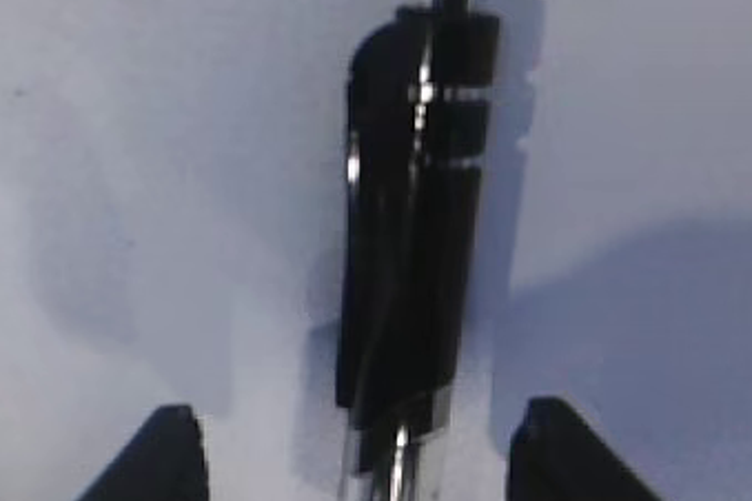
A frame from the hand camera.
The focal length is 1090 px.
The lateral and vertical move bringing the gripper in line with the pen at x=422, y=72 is 0.01 meters right and 0.04 meters up.
